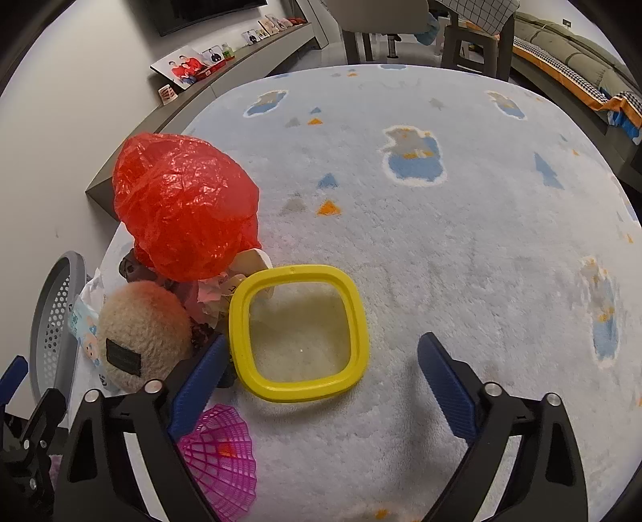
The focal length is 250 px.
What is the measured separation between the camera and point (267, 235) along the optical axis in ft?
0.561

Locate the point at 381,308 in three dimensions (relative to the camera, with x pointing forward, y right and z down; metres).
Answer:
(0.133, 0.033, 0.019)

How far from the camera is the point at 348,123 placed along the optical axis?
22.1cm

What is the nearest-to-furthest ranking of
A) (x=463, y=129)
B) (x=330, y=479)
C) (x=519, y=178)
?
(x=330, y=479)
(x=519, y=178)
(x=463, y=129)

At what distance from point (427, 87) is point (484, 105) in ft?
0.273

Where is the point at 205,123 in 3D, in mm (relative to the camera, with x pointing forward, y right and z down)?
(303, -185, -238)

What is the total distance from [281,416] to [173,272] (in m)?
0.091

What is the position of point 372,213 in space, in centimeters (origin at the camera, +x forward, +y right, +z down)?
(16.3, 3.4, -4.2)

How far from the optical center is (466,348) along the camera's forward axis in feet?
0.372

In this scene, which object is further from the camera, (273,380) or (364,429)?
(273,380)

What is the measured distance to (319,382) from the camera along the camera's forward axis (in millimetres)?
102

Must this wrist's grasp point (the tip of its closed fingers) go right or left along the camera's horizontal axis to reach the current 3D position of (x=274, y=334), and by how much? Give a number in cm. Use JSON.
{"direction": "left", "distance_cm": 2.9}

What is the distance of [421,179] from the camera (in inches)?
6.68

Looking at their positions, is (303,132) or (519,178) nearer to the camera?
(519,178)

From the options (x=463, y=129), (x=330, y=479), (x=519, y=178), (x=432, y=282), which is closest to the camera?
(x=330, y=479)

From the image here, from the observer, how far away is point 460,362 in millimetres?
82

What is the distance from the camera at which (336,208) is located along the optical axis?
6.71 inches

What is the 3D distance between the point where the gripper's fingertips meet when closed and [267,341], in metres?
0.034

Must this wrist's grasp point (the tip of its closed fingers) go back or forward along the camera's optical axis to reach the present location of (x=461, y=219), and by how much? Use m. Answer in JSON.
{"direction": "forward", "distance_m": 0.019}

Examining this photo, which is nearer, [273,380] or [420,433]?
[420,433]

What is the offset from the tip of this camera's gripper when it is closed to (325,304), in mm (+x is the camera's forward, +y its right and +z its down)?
(12, 0, -19)

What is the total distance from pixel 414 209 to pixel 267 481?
0.195 metres

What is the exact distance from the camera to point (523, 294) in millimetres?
117

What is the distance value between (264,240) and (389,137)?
14.9 centimetres

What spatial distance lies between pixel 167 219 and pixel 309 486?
0.143 meters

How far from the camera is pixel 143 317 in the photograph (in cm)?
10.1

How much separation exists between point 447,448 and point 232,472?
0.119 m
